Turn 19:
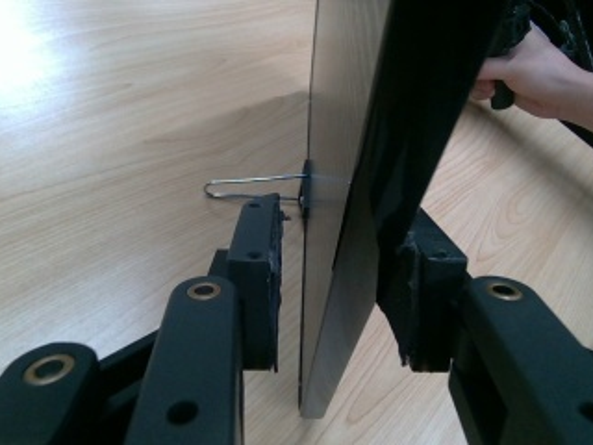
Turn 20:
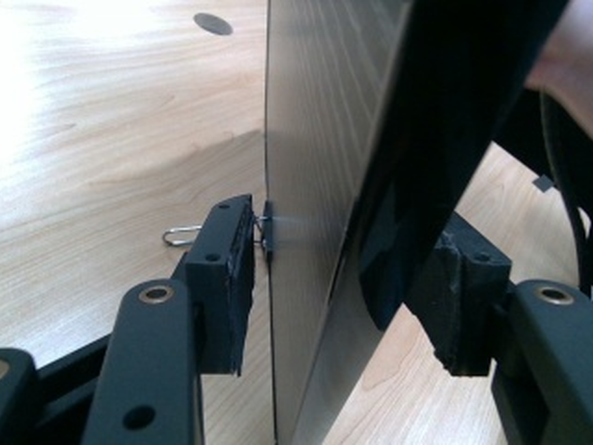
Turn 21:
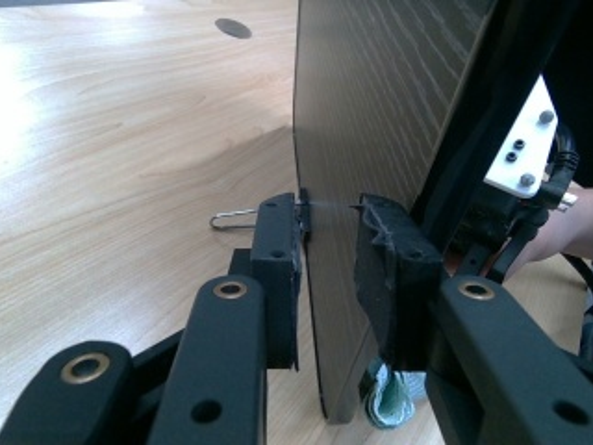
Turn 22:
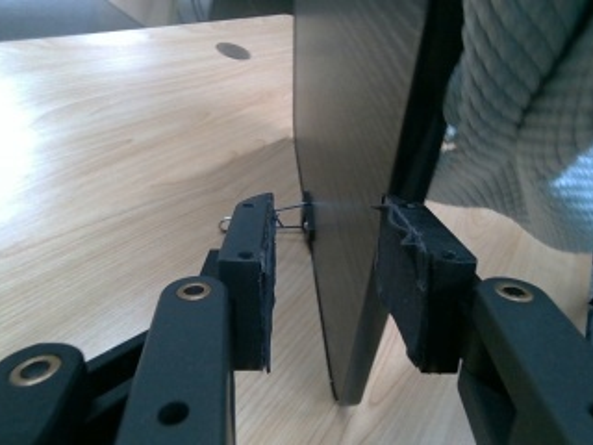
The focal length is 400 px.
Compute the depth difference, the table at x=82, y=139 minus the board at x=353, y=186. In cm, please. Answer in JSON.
{"answer_cm": 15.5}
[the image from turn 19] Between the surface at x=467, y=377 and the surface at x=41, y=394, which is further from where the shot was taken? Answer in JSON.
{"answer": "surface at x=467, y=377"}
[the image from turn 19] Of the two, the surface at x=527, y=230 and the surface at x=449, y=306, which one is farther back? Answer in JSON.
{"answer": "surface at x=527, y=230"}
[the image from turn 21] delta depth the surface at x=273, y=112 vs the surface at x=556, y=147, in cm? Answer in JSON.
{"answer_cm": 23.0}
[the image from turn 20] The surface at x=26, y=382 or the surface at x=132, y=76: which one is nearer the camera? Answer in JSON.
{"answer": "surface at x=26, y=382"}
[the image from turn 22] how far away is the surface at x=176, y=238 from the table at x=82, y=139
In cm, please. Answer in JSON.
{"answer_cm": 12.7}
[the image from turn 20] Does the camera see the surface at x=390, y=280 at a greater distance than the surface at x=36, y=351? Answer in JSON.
{"answer": false}
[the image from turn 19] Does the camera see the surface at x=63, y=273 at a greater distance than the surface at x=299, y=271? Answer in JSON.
{"answer": false}
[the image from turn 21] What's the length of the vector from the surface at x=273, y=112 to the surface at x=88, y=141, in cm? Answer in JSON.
{"answer_cm": 19.1}
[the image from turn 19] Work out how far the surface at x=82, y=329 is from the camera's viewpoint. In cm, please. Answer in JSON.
{"answer_cm": 20.4}
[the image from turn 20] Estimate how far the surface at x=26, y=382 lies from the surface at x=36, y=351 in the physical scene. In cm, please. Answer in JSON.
{"answer_cm": 17.7}
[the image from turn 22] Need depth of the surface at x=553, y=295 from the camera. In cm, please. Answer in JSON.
{"answer_cm": 39.6}
